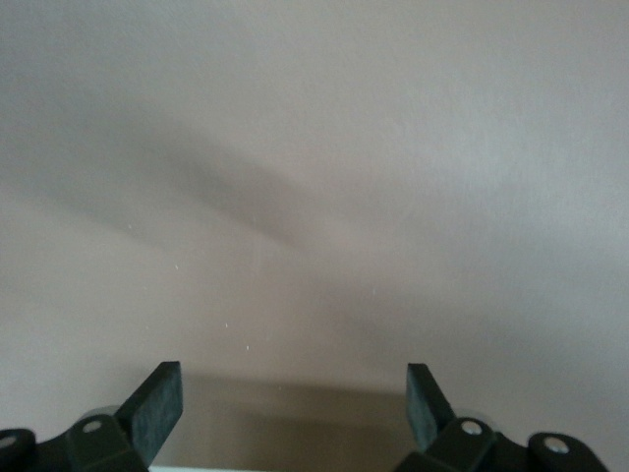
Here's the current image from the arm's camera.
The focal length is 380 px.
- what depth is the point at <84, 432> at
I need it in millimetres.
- 101 millimetres.
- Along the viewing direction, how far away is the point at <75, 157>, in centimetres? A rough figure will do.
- 25 centimetres.
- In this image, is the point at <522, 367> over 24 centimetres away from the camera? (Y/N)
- Y.
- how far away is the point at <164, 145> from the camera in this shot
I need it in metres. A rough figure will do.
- 0.25 metres.
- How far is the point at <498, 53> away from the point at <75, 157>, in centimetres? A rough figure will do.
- 28 centimetres.
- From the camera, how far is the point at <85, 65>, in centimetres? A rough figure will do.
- 23 centimetres.
